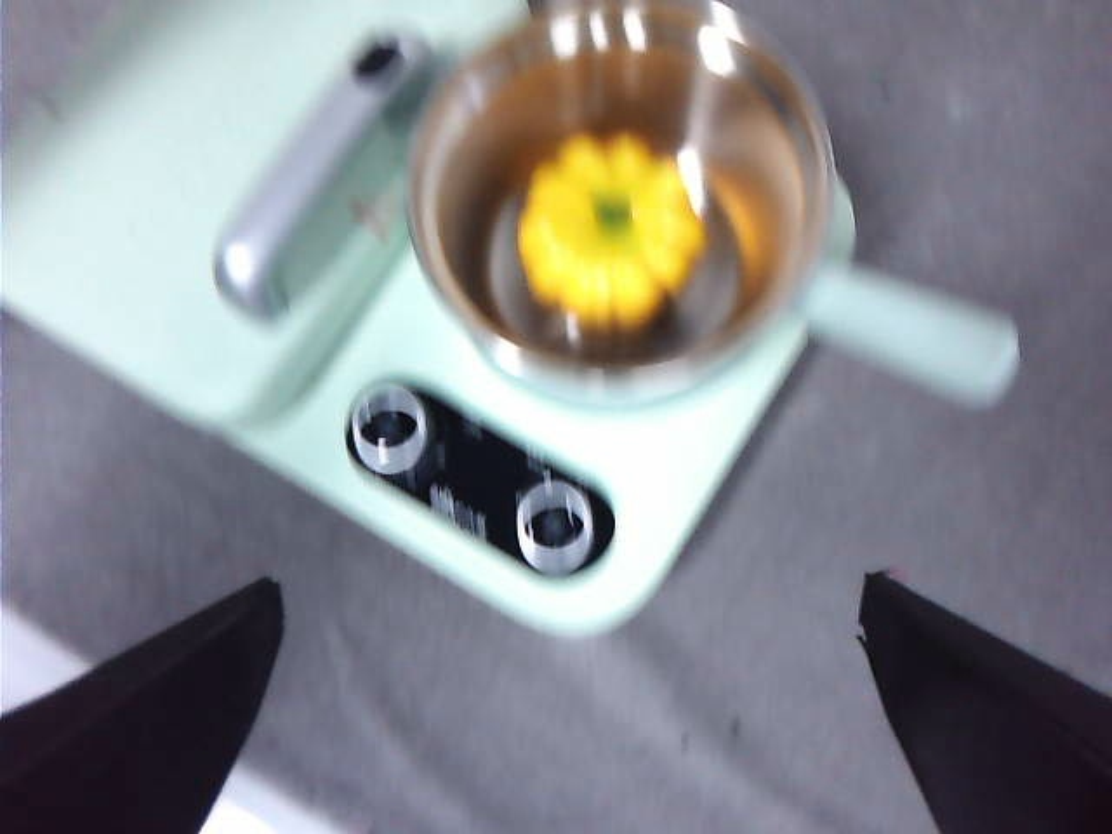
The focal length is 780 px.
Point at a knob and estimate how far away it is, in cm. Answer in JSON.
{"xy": [553, 511], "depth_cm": 33.7}
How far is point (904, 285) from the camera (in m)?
0.419
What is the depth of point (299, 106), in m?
0.347
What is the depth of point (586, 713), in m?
0.390
